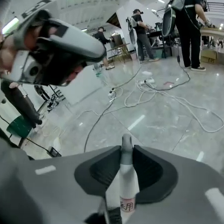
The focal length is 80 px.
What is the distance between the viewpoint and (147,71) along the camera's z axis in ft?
4.215

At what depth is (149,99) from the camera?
2.357 ft

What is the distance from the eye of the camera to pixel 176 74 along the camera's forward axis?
845 mm

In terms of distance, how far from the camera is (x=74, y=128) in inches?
36.24

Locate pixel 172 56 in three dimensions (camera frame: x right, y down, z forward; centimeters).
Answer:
(181.2, -177.5, 157.8)

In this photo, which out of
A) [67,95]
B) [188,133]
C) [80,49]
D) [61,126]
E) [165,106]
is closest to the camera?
[80,49]

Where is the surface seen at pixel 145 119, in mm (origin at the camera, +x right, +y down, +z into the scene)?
(270, 66, 578)

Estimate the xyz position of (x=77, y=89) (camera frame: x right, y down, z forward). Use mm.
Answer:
(-669, -417, 1418)

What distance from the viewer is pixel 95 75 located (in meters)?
1.444

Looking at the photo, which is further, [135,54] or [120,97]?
[135,54]

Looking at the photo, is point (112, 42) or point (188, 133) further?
point (112, 42)

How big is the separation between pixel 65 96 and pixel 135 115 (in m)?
1.347

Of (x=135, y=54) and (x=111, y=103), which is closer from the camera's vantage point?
(x=111, y=103)

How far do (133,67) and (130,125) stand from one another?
6.125 feet

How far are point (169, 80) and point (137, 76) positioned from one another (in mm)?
594

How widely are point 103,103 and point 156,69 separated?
123.7cm

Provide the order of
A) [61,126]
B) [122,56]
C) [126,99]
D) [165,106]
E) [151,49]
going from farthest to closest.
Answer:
1. [122,56]
2. [151,49]
3. [61,126]
4. [126,99]
5. [165,106]

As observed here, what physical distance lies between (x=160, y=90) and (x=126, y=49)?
146.94 inches

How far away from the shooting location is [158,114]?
0.551 m

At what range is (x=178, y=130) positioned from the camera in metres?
0.386

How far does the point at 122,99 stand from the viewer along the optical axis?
912 mm

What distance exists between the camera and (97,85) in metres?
1.551

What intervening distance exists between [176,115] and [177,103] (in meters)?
0.145
